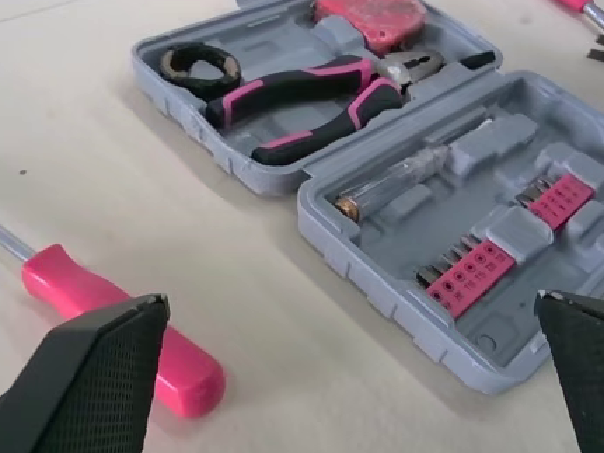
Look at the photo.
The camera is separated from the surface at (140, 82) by 29.0 centimetres.
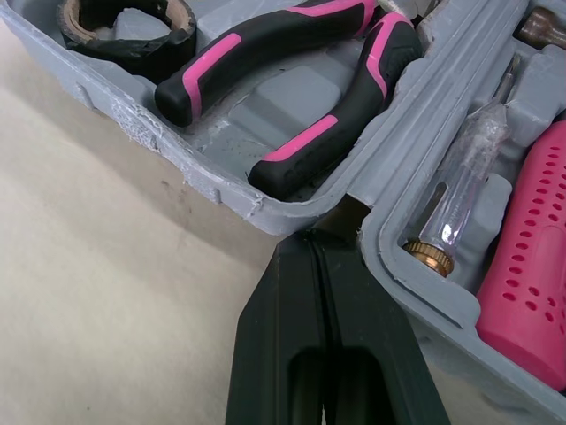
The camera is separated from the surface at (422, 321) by 7.7 centimetres.
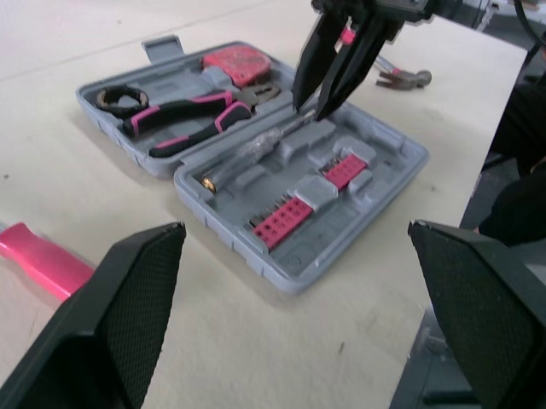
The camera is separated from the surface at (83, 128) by 27.5 centimetres.
